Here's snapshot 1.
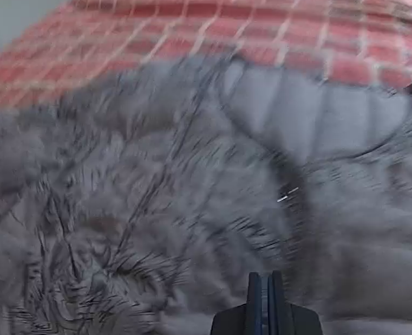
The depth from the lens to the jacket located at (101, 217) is 19 centimetres.
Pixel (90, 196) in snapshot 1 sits 20 centimetres from the camera.
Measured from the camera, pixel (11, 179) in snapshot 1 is 22 centimetres away.
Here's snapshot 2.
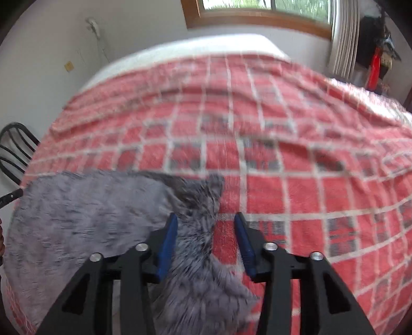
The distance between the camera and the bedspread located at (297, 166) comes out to 17 centimetres.
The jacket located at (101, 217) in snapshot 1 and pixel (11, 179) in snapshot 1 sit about 9 centimetres from each other.
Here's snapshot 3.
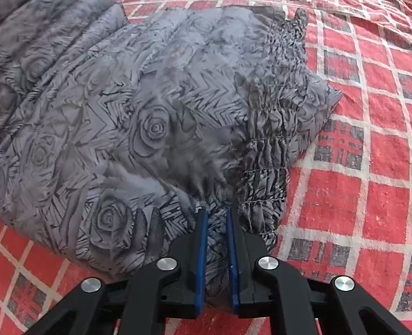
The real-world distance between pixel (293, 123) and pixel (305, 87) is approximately 4 centimetres.
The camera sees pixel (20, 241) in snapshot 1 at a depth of 18 centimetres.
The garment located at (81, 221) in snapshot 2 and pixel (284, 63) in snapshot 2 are 54 centimetres apart.
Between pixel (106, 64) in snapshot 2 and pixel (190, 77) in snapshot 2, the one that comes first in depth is pixel (190, 77) in snapshot 2.
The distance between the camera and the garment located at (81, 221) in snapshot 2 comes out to 16 centimetres.
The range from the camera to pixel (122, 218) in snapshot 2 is 15 centimetres.
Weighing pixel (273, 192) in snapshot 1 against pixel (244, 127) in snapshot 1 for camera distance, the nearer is pixel (273, 192) in snapshot 1.
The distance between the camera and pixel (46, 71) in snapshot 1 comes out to 38 centimetres.
